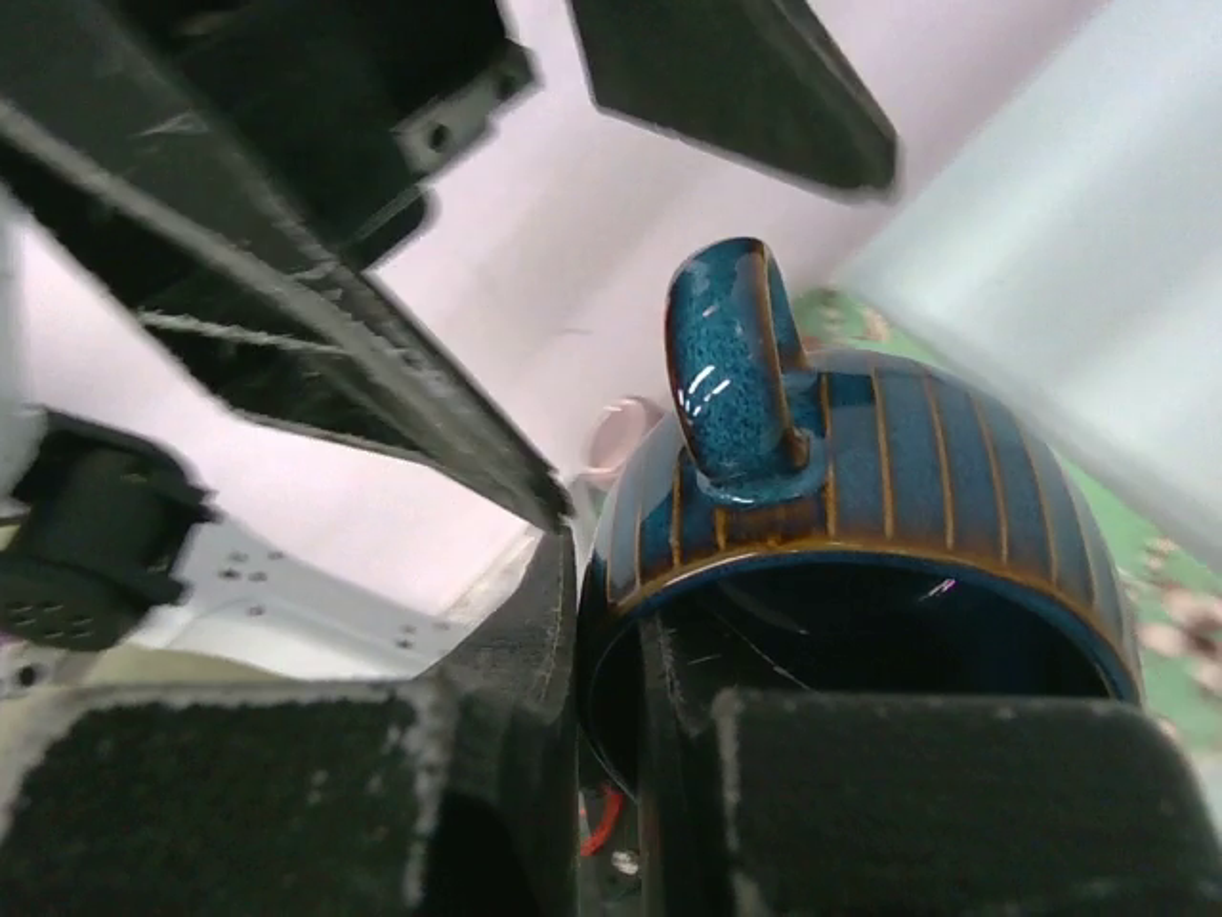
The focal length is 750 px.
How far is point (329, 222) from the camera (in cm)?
14.5
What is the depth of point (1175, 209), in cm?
44.0
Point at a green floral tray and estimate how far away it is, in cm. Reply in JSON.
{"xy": [1173, 591], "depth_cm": 34.7}
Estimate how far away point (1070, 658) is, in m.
0.118
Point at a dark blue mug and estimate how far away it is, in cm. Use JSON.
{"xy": [850, 501], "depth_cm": 9.6}
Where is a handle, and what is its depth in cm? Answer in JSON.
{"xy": [732, 333], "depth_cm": 9.3}
